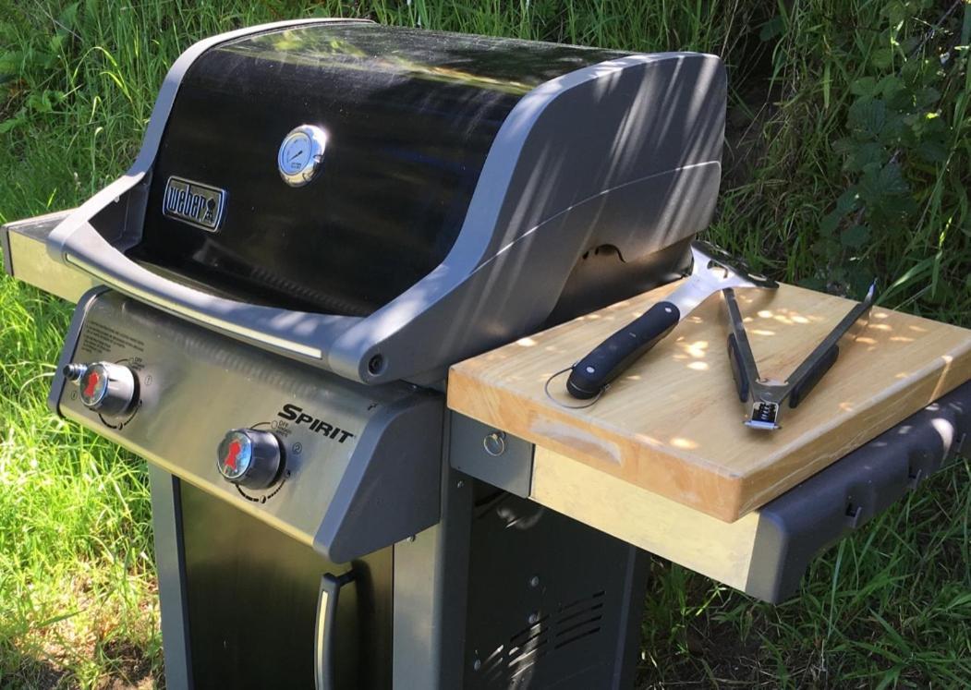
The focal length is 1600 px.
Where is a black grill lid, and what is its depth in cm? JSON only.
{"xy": [366, 163], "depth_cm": 180.5}
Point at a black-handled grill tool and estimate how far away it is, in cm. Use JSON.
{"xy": [661, 320], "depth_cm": 172.9}
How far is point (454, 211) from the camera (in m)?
1.73
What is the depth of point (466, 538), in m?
1.84
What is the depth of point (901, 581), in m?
2.45
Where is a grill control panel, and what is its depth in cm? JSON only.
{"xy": [254, 425], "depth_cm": 179.5}
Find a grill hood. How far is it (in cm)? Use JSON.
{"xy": [406, 190], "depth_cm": 177.2}
